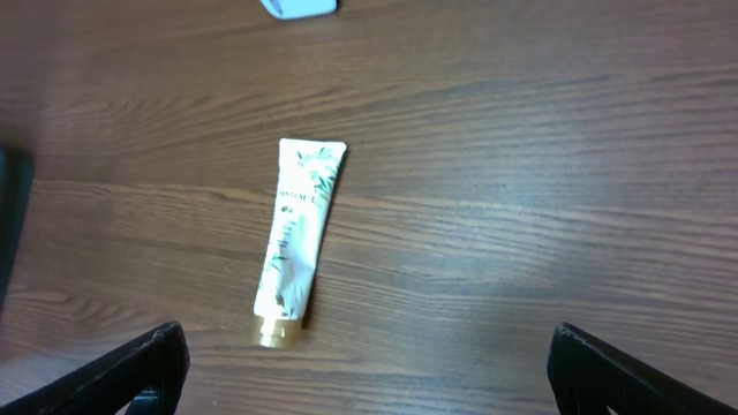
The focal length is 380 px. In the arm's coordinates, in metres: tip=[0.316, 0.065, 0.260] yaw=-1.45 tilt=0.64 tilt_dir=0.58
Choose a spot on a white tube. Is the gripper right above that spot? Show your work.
White tube: pixel (308, 157)
Going straight down, the gripper lands at: (457, 280)
Gap right in the picture ≈ -0.148 m
Gap up in the picture ≈ 0.125 m
Picture right, in the arm's axes = (cos(yaw), sin(yaw)) = (cos(-1.45), sin(-1.45)) = (0.121, -0.993)
Picture up, in the arm's axes = (-sin(yaw), cos(yaw)) = (0.993, 0.121)
Move = gap right × picture right + gap up × picture up = -0.148 × (0.121, -0.993) + 0.125 × (0.993, 0.121) = (0.106, 0.162) m
Goal = tip + move = (0.316, 0.065) + (0.106, 0.162) = (0.422, 0.227) m
Length of the move = √(0.106² + 0.162²) = 0.194 m
Lined up (within 0.02 m)? 0.194 ≥ 0.02, so no
